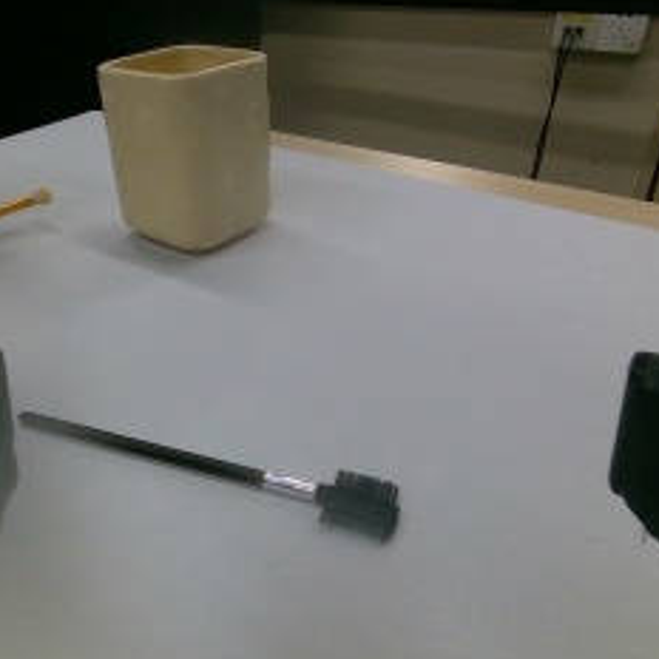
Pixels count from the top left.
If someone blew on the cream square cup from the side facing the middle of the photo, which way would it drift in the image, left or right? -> Left.
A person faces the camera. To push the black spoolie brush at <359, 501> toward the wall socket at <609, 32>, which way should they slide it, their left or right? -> Left.
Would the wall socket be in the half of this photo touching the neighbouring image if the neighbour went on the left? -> No.
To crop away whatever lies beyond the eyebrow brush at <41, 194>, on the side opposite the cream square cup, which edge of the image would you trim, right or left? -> Left.
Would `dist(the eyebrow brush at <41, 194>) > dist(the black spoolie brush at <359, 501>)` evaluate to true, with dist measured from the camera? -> Yes.
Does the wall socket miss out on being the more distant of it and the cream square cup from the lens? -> No.
